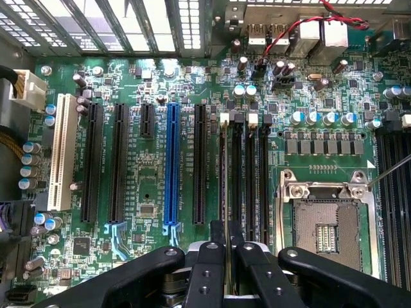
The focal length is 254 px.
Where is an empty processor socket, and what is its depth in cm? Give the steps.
Location: (326, 235)
Endpoints: (295, 234), (358, 234)
Size in the image = 358 - 295 = 63 px
Actual size: about 4.8 cm
Distance = focal length * actual size / size in the image = 254 * 4.8 / 63 = 19.4 cm
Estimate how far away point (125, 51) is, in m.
0.20
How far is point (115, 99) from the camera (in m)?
0.20
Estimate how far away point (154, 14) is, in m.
0.16
